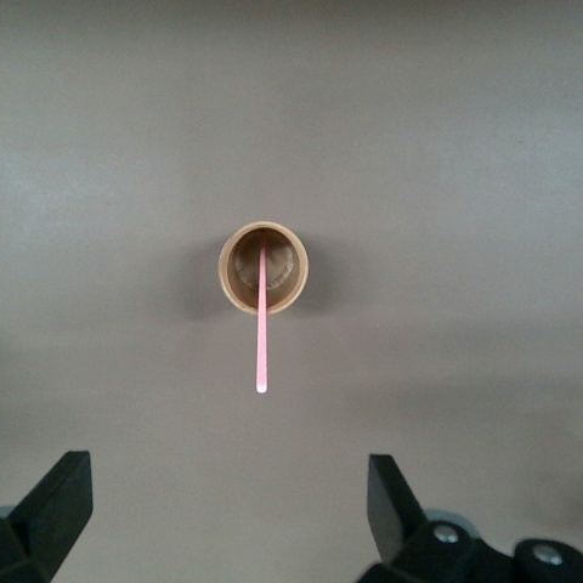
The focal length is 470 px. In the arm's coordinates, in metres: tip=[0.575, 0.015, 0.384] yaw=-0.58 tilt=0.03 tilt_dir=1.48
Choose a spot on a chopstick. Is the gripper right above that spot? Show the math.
Chopstick: at (262, 340)
Going straight down, the gripper lands at: (257, 315)
Error right in the picture ≈ 0.009 m
Error up in the picture ≈ 0.000 m
Picture right, in the arm's axes = (cos(yaw), sin(yaw)) = (cos(-0.58), sin(-0.58)) = (0.836, -0.548)
Picture up, in the arm's axes = (-sin(yaw), cos(yaw)) = (0.548, 0.836)
Move = error right × picture right + error up × picture up = 0.009 × (0.836, -0.548) + 0.000 × (0.548, 0.836) = (0.008, -0.005) m
New position = tip + move = (0.575, 0.015) + (0.008, -0.005) = (0.583, 0.010) m
Distance to move = √(0.008² + (-0.005)²) = 0.009 m
Lined up (within 0.02 m)? 0.009 < 0.02, so yes
